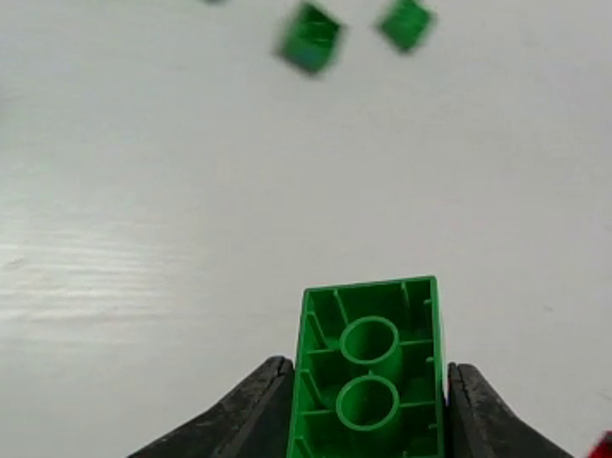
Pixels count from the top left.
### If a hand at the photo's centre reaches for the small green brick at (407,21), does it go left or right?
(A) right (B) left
(A)

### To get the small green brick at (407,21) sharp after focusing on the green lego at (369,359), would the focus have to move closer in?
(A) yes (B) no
(B)

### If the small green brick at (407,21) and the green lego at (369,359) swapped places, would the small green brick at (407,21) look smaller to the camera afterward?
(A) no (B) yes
(A)

